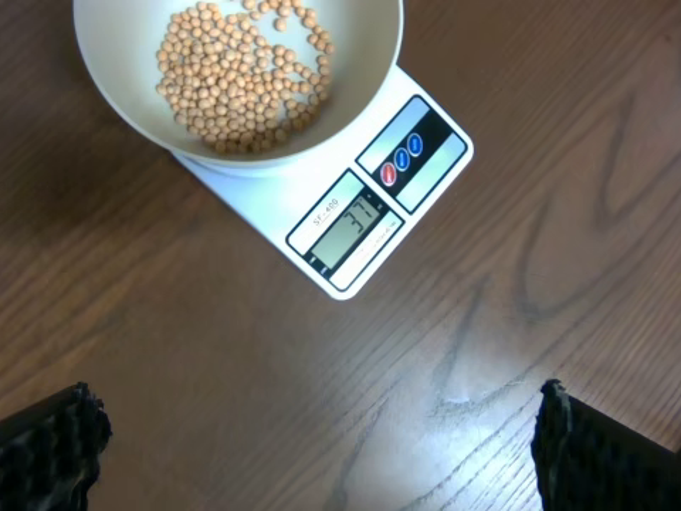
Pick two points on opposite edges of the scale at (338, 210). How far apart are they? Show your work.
Real span ≈ 15.2 cm
Edges: (260, 232), (404, 71)
Span in pixels = √((404 − 260)² + (232 − 71)²) = 216 px
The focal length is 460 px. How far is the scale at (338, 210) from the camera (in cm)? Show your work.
Depth = focal length × real span / span in pixels = 460 × 15.2 / 216 = 32.4 cm
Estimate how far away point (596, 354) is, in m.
0.345
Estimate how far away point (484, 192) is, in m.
0.346
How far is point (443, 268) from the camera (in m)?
0.339
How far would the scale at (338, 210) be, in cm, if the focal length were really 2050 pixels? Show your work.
Depth = focal length × real span / span in pixels = 2050 × 15.2 / 216 = 144.3 cm
